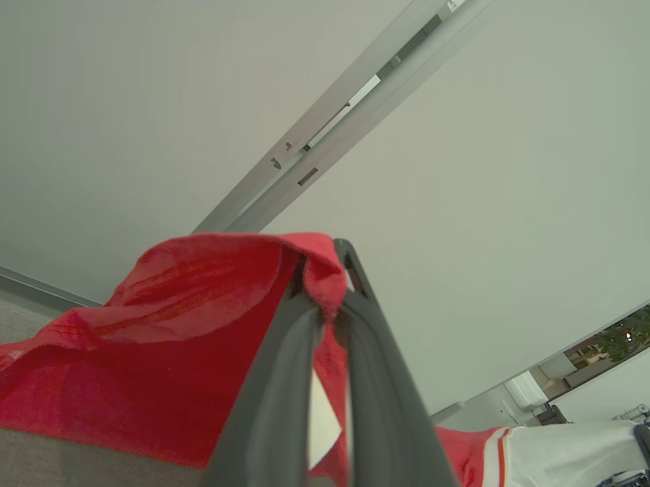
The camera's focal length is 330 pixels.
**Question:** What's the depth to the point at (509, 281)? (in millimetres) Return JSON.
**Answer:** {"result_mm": 677}

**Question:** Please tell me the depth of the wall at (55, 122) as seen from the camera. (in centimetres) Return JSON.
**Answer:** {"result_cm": 36.3}

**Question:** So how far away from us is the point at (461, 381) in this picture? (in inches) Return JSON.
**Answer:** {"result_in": 35.3}

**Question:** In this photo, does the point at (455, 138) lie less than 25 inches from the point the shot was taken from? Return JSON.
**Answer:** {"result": true}

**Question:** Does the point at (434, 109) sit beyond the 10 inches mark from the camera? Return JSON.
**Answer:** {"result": true}

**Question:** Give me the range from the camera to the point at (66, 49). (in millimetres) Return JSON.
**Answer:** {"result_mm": 324}

